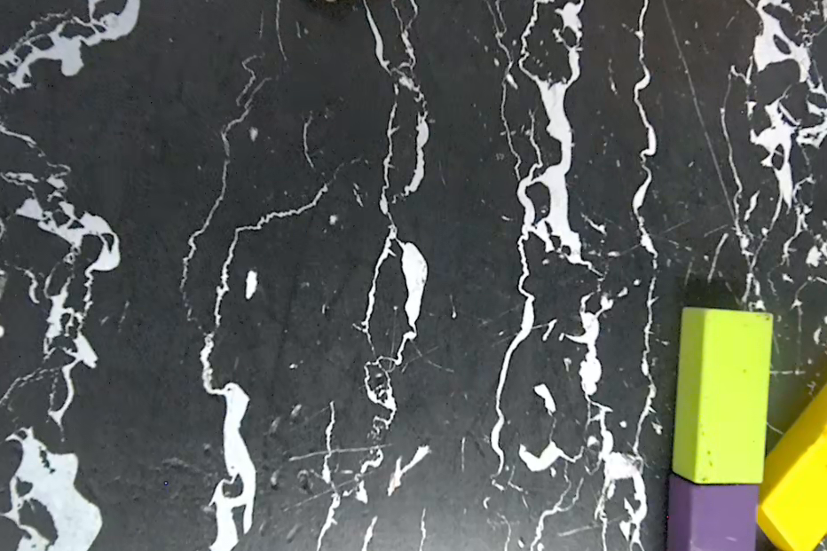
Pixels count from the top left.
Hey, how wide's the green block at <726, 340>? Approx. 1.3 inches.
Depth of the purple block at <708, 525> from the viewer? Approx. 8.6 inches.
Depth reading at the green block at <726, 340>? Approx. 8.7 inches.
